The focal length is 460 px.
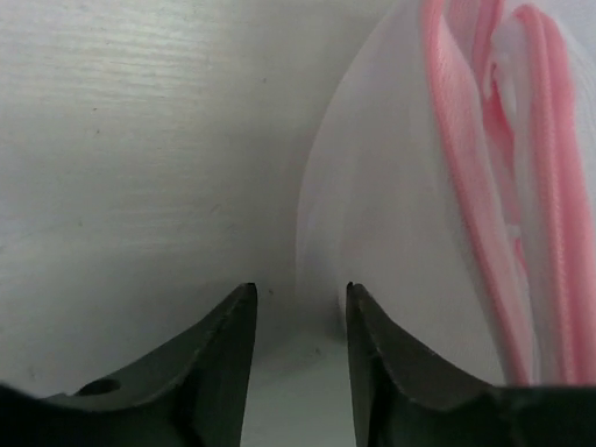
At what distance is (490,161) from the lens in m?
0.185

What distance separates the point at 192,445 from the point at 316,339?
97mm

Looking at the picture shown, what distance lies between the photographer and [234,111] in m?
0.141

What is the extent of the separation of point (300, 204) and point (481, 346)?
0.104 m

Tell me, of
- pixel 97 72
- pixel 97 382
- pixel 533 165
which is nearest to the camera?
pixel 97 382

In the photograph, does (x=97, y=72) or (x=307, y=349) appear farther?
(x=307, y=349)

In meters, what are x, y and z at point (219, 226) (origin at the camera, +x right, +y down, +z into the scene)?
(-0.025, 0.001, 0.146)

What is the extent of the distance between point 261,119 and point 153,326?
7.3 cm

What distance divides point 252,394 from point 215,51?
11.5 cm

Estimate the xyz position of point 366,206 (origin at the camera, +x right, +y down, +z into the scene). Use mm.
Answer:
(25, -6, 163)

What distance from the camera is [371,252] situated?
0.548 ft

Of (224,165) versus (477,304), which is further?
(477,304)

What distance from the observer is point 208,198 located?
0.143m

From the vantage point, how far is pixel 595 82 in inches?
8.59

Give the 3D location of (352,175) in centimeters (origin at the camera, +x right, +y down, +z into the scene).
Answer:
(1.9, -1.7, 15.9)

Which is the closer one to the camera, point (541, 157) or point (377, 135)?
point (377, 135)

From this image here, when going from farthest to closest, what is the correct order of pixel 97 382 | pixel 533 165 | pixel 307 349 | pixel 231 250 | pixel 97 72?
pixel 533 165, pixel 307 349, pixel 231 250, pixel 97 72, pixel 97 382

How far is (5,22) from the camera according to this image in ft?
0.371

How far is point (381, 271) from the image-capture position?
0.170m

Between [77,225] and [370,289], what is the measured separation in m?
0.100

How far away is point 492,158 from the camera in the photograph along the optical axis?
18.6cm

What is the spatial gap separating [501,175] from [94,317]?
6.41 inches

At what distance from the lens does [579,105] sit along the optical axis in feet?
0.704
